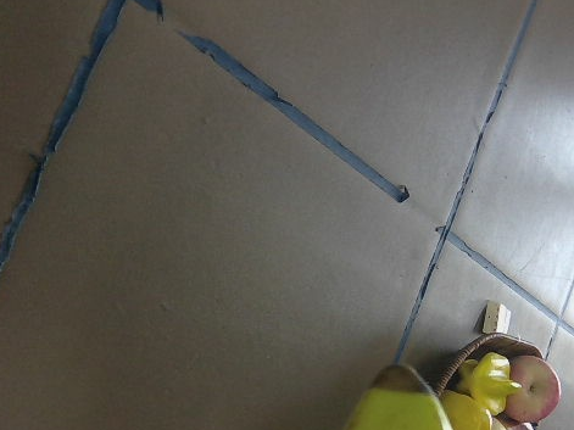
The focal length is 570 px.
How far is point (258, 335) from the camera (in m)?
0.443
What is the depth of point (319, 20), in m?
0.416
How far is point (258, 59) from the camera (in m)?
0.385
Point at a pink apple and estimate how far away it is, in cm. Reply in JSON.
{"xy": [536, 398], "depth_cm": 69.6}
